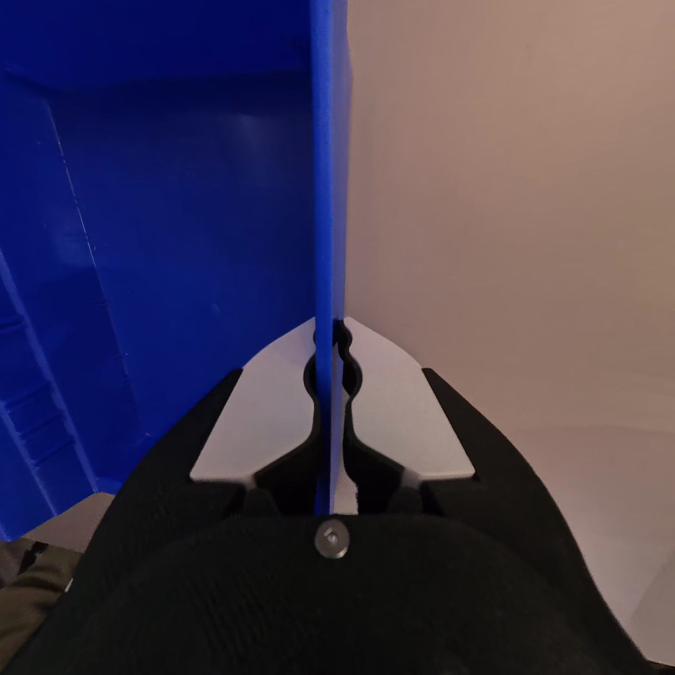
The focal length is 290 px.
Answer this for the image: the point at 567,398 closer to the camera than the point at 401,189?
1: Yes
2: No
2
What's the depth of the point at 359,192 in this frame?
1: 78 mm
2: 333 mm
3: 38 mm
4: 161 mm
4
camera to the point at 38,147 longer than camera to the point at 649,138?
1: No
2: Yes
2
